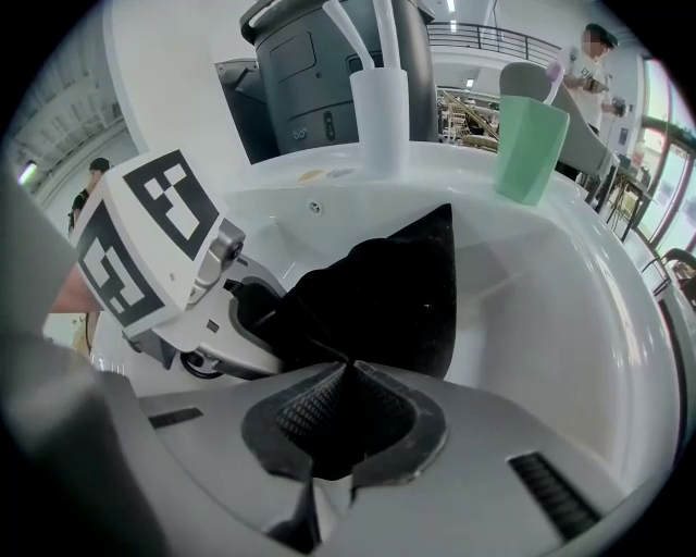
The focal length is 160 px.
Which is nearer to us in this shot, the point at (277, 147) or the point at (473, 316)? the point at (473, 316)
Which is nearer in depth, the point at (251, 176) or the point at (394, 135)? the point at (394, 135)
how far away is the point at (501, 293) from the camera in this shot 148 mm
From this vantage point, how far off is the point at (301, 254)? 289 mm
Range to the point at (230, 280)? 116 mm
